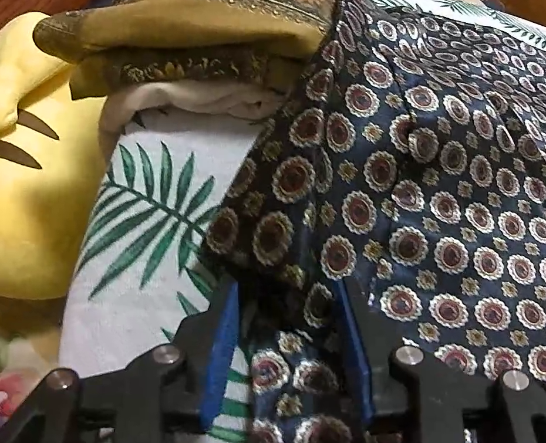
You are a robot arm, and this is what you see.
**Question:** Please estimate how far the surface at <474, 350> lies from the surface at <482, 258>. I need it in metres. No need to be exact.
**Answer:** A string stretched from the surface at <474, 350> to the surface at <482, 258> would measure 0.04 meters.

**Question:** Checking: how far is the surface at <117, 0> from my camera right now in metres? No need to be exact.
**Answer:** The depth of the surface at <117, 0> is 0.22 meters.

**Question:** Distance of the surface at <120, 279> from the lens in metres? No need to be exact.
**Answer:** Along the camera's viewing axis, the surface at <120, 279> is 0.13 meters out.

